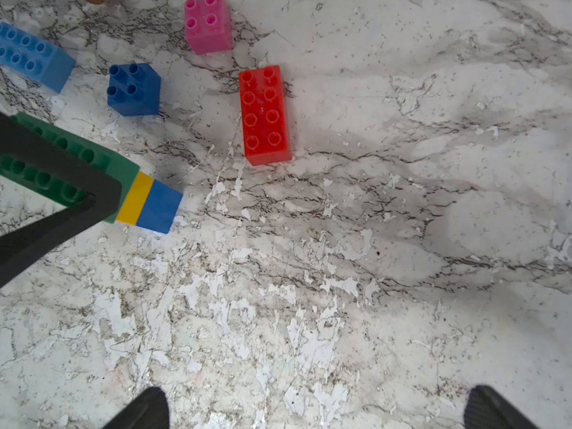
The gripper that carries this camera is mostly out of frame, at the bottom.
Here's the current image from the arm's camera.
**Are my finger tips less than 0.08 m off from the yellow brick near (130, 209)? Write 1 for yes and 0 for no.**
0

